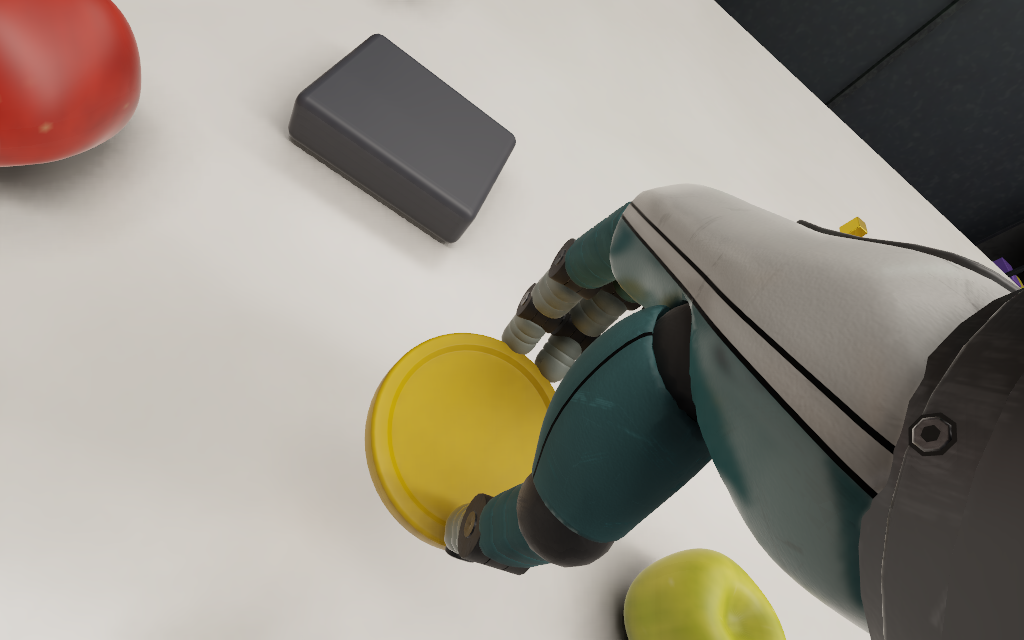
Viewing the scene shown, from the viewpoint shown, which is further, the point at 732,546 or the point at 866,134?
the point at 866,134

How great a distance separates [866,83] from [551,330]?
479.5cm

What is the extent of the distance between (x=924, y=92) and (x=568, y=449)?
5014mm

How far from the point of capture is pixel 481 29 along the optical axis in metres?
0.571

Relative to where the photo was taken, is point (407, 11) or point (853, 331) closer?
point (853, 331)

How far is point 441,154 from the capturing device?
38.0 centimetres

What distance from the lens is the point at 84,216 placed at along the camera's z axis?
0.273 meters

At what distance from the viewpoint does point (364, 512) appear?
0.277m

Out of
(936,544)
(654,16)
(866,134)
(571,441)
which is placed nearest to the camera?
(936,544)

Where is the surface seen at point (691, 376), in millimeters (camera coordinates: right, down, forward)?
(27, 9, 80)

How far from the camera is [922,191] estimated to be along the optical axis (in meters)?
4.282

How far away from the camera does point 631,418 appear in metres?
0.088

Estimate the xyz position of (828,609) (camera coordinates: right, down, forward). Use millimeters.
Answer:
(258, 236, 429)

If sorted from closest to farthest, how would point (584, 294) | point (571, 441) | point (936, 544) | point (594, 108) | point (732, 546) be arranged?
point (936, 544) → point (571, 441) → point (584, 294) → point (732, 546) → point (594, 108)

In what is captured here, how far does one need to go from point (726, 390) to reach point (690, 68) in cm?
93.2

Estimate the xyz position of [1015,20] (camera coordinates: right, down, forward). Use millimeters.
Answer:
(3222, -1917, 3371)

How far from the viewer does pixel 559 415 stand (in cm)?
10.0

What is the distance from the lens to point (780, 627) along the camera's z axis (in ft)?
0.928

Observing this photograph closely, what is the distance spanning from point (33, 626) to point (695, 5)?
1.250m

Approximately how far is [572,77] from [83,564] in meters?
0.620

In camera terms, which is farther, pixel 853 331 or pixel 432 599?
pixel 432 599

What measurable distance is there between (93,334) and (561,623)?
0.949 feet

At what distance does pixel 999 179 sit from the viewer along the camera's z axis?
405.8cm
